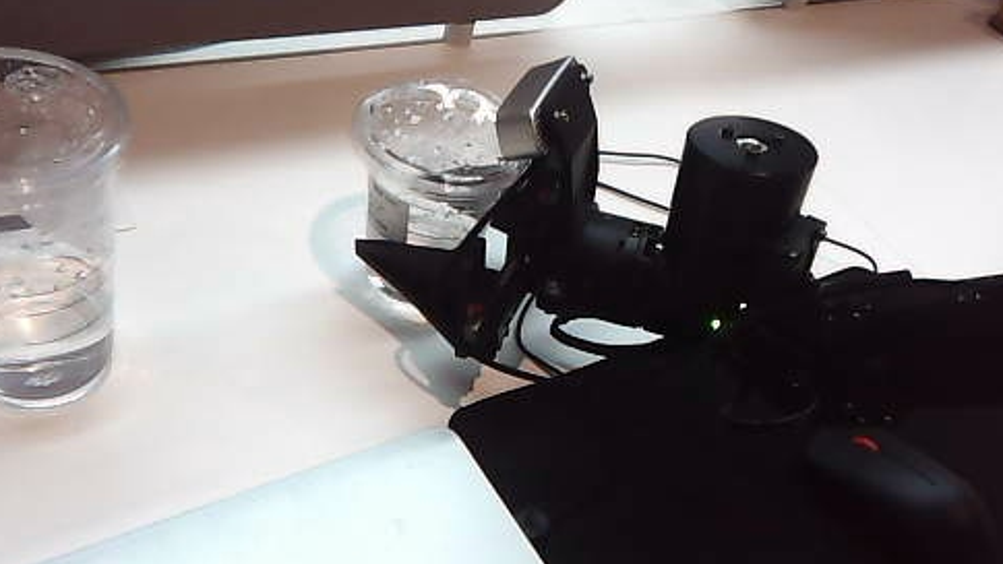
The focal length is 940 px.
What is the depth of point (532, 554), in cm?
43.6
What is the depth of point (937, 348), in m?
0.412
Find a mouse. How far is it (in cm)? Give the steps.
Position in the image: (919, 509)
Edges: (874, 542), (937, 460)
Apparent size = √((937 - 874)² + (542 - 460)²) = 103 px
Physical size ≈ 5.7 cm
Depth = focal length · physical size / apparent size = 940 · 5.7 / 103 = 52.0 cm
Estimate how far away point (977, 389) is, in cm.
40.5
